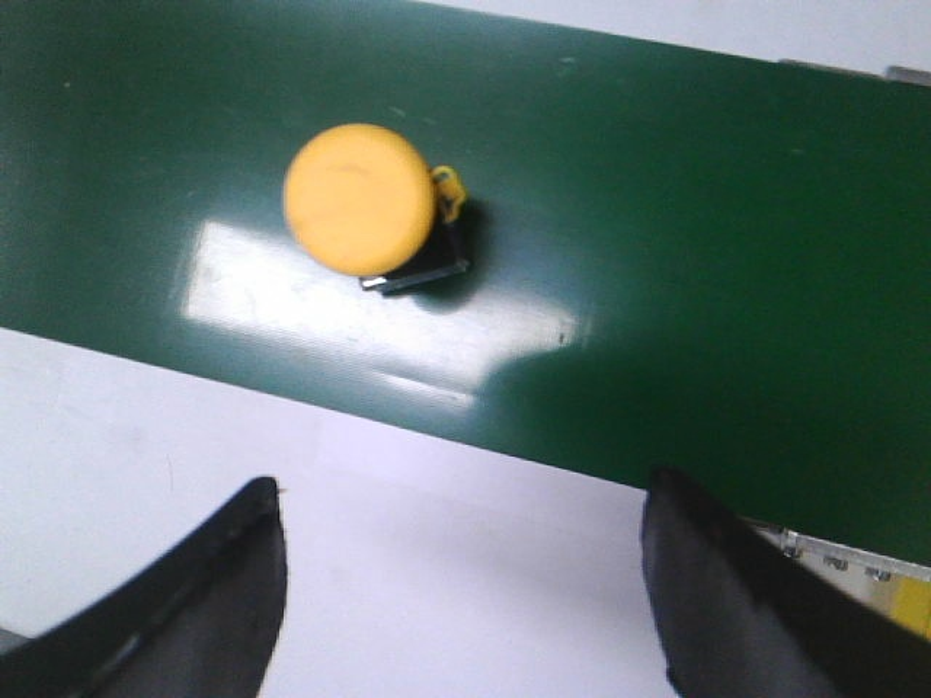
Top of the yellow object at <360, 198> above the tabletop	5.5 inches
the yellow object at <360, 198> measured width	1.5 inches
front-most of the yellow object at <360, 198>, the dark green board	the yellow object
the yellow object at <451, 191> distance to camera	9.3 inches
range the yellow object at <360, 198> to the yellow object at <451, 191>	2.4 inches
